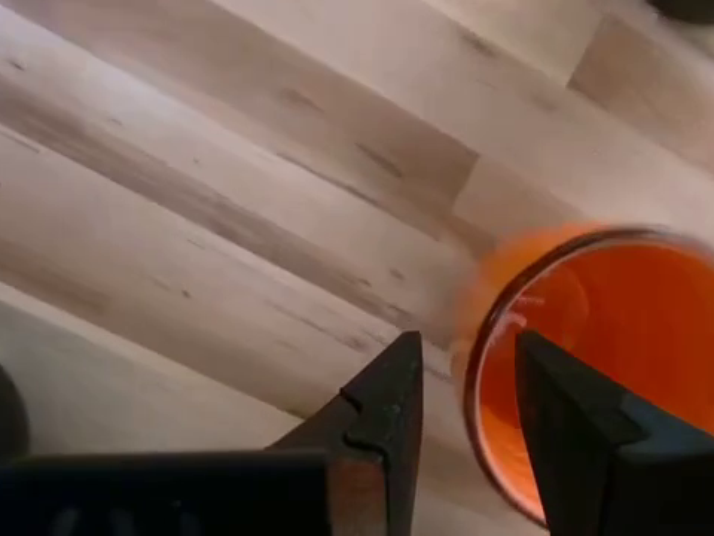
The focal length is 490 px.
From the tips of the fingers, how far forward along the approach axis is the orange mug @ <563, 288> in mm?
Approximately 112 millimetres.
How far left or right of the fingertips is the orange mug @ <563, 288> in mm?
About 51 millimetres right.
